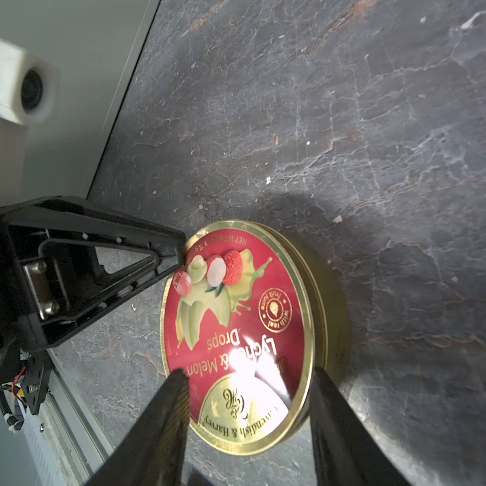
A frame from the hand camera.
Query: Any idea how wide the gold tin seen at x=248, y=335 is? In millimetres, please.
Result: 99 mm
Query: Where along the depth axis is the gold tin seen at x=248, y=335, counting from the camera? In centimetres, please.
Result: 11.8 cm
